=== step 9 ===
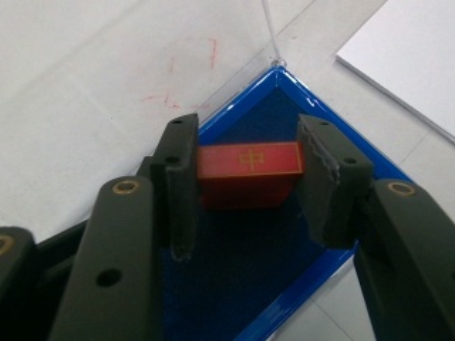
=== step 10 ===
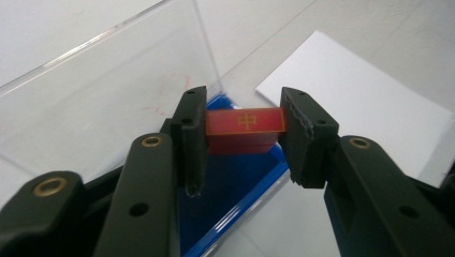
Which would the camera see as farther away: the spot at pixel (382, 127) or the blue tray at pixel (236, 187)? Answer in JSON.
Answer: {"estimate": "spot at pixel (382, 127)"}
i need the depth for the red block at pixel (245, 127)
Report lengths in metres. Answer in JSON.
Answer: {"estimate_m": 0.102}
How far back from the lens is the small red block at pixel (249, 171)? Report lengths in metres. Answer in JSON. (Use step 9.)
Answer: {"estimate_m": 0.101}
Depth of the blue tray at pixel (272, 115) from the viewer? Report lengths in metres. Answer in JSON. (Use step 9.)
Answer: {"estimate_m": 0.140}
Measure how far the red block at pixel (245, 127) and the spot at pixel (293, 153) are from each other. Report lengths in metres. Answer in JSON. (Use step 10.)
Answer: {"estimate_m": 0.023}
